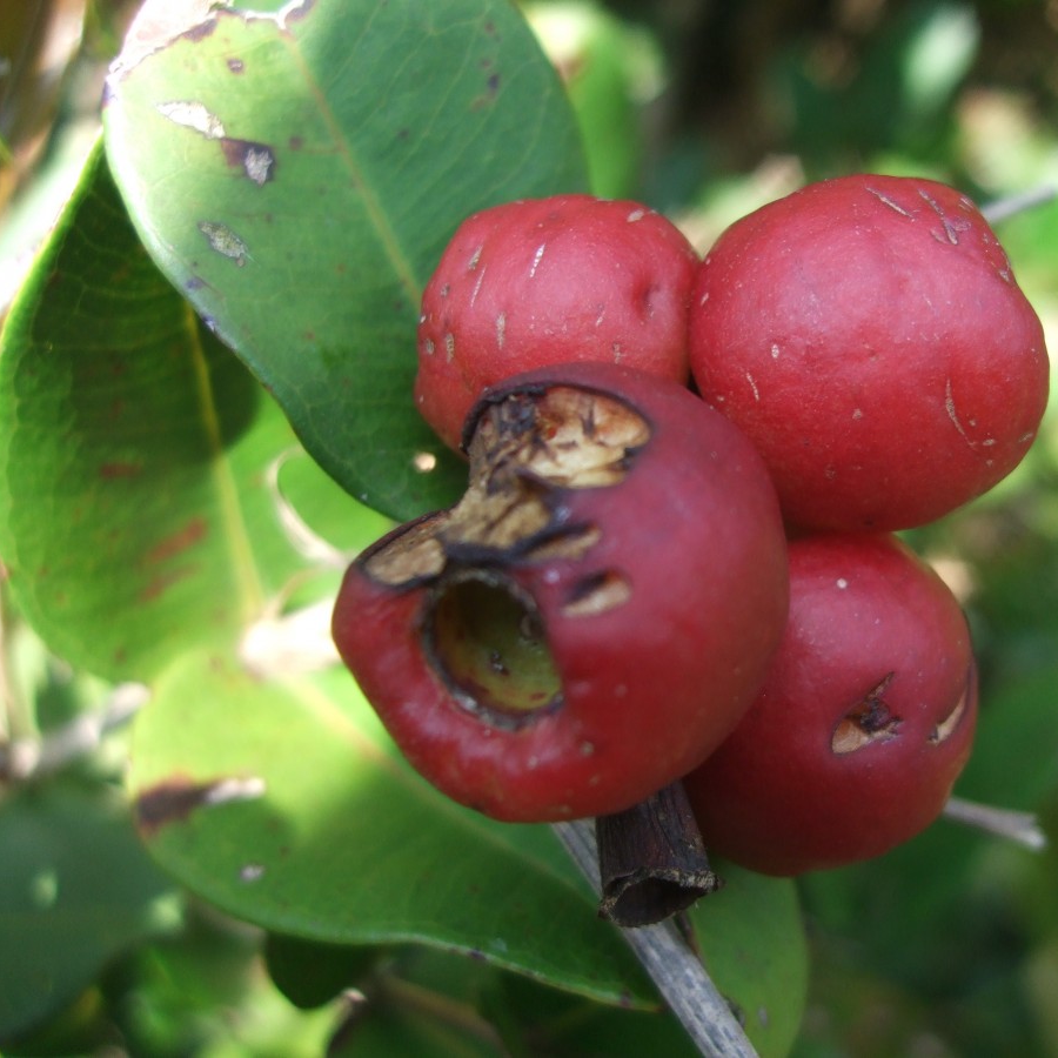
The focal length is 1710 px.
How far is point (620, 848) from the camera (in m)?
0.099
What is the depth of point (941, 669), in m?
0.105
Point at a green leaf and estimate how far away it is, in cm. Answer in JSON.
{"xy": [135, 460], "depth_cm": 12.7}
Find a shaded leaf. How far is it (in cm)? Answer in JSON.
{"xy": [350, 834], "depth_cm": 12.2}
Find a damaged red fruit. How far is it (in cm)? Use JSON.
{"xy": [574, 597], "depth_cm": 8.8}
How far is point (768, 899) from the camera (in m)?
0.122
